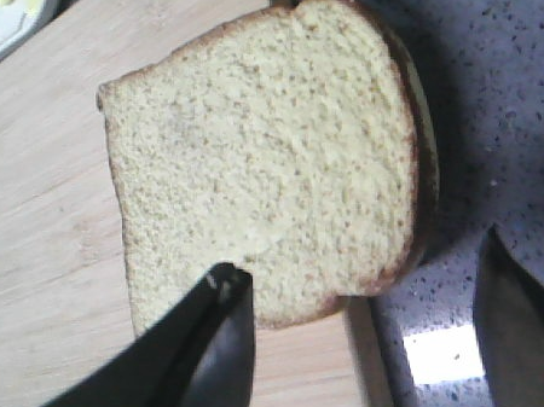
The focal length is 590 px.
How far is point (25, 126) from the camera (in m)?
0.327
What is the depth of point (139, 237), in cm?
24.6
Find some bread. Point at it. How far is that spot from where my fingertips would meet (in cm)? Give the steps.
Where the fingertips would meet: pixel (363, 302), depth ≈ 11.7 cm
Bread: pixel (272, 147), depth ≈ 20.8 cm
Forward = object depth - fingertip depth = 20.8 - 11.7 = 9.1 cm
Right of the fingertips ≈ -2.9 cm
Down from the fingertips ≈ -2.9 cm
Straight-line distance = √(forward² + right² + down²) = √(9.1² + (-2.9)² + (-2.9)²) = 10.0 cm
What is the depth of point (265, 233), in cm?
20.7
